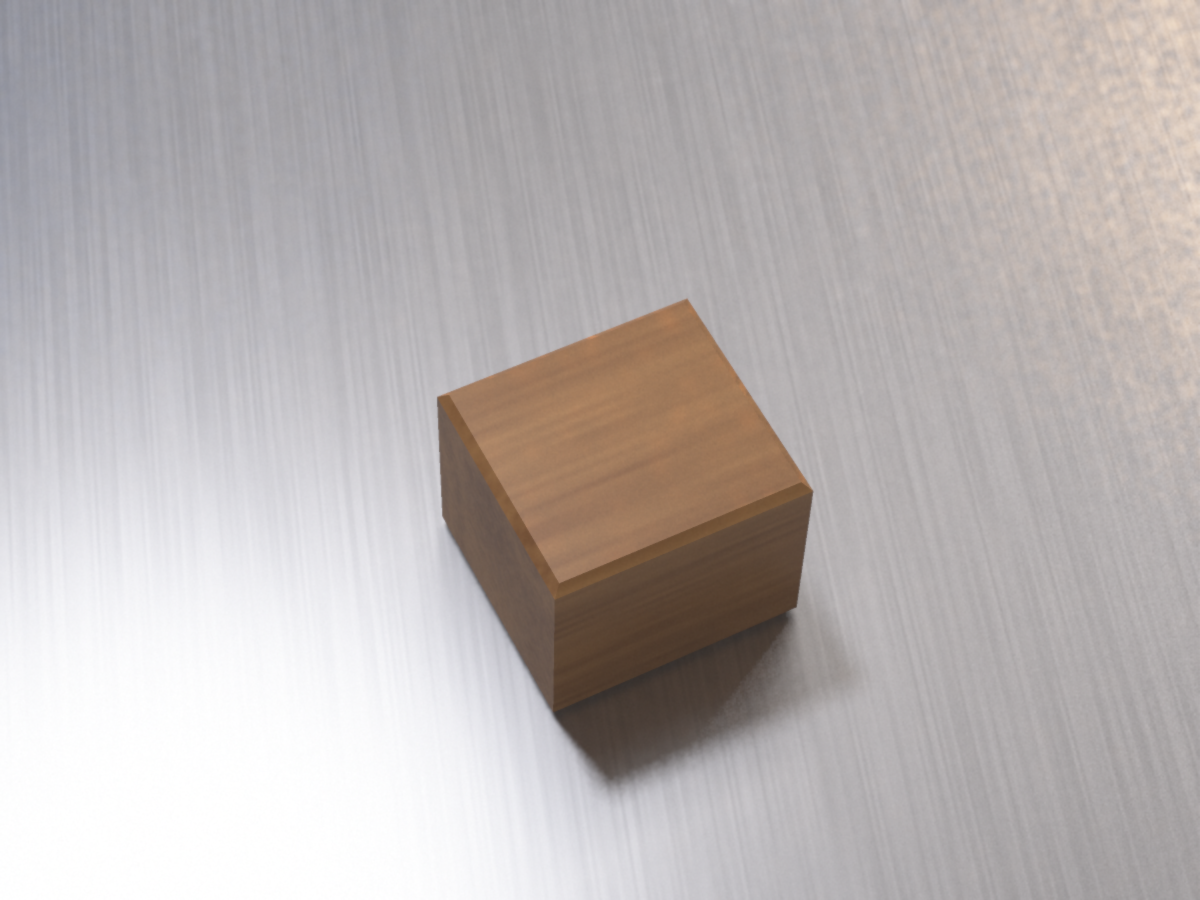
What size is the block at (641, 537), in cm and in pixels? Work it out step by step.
Physical size ≈ 4.9 cm
Endpoints: (560, 348), (691, 652)
Size in the image = √((691 − 560)² + (652 − 348)²) = 331 px
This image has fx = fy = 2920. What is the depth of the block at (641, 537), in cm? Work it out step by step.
Distance = focal length × physical size / size in the image = 2920 × 4.9 / 331 = 43.2 cm
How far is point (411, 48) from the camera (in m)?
0.50
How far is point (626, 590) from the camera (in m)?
0.41
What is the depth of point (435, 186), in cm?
48.1
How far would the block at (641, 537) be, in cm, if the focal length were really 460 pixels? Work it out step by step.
Distance = focal length × physical size / size in the image = 460 × 4.9 / 331 = 6.8 cm
